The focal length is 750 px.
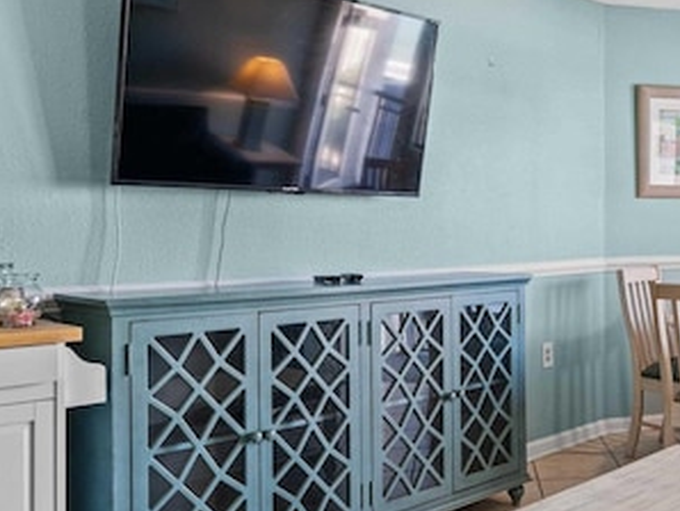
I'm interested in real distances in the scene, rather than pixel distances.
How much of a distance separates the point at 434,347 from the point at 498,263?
90cm

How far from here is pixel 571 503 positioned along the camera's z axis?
1718mm

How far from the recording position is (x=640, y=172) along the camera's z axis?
391 cm

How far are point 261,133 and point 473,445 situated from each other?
4.54 ft

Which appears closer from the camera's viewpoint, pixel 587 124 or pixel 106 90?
pixel 106 90

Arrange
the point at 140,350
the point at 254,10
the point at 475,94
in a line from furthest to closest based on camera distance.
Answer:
the point at 475,94
the point at 254,10
the point at 140,350

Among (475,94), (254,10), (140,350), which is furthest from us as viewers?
(475,94)

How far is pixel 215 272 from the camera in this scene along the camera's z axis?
2691 mm

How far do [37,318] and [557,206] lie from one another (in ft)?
8.09

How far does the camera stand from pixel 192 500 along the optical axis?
219 centimetres

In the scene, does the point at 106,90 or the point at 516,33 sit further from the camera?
the point at 516,33

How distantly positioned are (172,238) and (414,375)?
94 centimetres

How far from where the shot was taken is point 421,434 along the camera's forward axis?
105 inches

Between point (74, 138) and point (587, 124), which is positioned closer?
point (74, 138)

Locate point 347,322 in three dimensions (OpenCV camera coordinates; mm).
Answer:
(38, 217, 2455)

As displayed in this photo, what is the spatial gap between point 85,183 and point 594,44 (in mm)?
2678

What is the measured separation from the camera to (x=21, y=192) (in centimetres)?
236

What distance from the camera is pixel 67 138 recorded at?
243 centimetres

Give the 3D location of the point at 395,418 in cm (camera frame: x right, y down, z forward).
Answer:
(20, 56, 260)

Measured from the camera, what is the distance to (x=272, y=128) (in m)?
2.62

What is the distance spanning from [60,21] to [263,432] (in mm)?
1367

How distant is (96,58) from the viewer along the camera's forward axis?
8.11ft

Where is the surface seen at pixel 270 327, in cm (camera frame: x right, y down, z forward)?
(-19, 21, 230)
